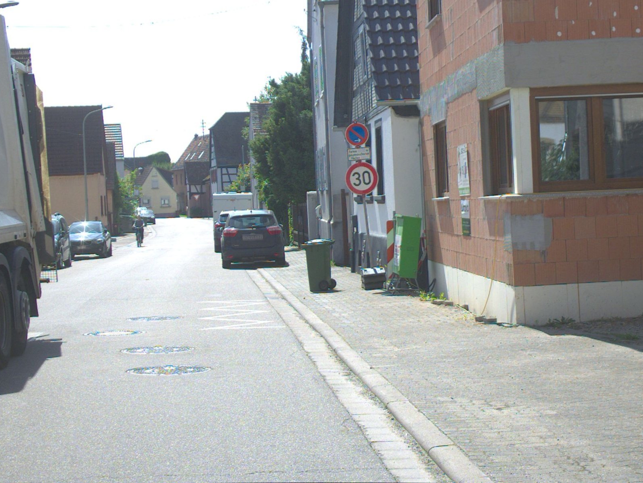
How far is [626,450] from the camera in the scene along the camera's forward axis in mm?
8401

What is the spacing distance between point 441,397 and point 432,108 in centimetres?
1309

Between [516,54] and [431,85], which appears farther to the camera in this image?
[431,85]

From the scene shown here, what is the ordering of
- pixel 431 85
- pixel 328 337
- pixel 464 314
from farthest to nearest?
pixel 431 85, pixel 464 314, pixel 328 337

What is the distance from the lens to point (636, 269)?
15836 mm

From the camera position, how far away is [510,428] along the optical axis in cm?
948

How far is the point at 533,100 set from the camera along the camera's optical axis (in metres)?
15.9

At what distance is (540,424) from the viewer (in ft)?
31.6

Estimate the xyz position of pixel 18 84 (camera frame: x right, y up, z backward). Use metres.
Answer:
(-3.31, 1.70, -15.02)

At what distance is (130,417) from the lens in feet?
34.6

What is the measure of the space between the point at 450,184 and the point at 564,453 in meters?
13.8

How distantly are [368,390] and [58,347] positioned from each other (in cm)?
546

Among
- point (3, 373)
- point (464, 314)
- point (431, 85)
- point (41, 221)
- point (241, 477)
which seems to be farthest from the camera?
point (431, 85)

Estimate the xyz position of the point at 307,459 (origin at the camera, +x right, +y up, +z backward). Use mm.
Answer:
(-87, -1360, -8683)

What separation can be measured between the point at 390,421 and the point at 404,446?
110cm

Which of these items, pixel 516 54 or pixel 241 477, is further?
pixel 516 54

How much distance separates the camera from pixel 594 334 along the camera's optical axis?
14.9 metres

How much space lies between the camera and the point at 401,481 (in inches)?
317

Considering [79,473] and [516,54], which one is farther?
[516,54]

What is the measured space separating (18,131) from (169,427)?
600cm

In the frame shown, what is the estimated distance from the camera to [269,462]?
8574mm

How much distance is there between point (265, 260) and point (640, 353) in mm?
26794

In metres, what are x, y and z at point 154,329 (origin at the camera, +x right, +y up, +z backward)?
(-2.21, -1.16, -18.25)
